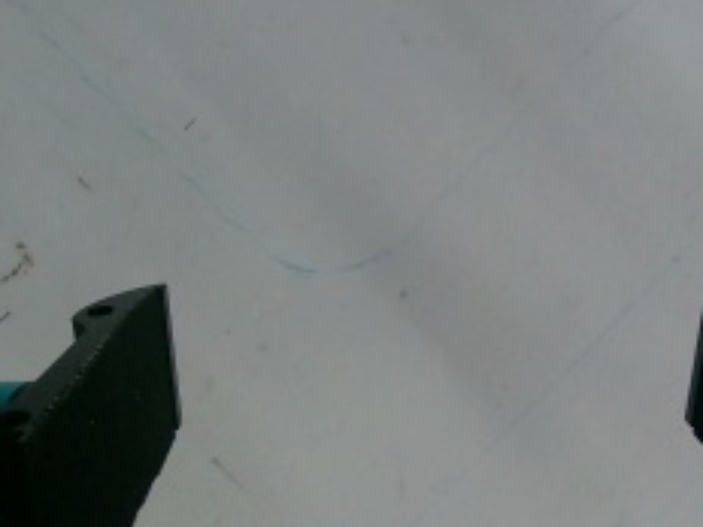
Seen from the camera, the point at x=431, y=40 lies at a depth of 21.7 centimeters.
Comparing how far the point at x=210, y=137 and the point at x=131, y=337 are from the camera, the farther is the point at x=210, y=137.
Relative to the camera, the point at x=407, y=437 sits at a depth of 22.6 centimeters.
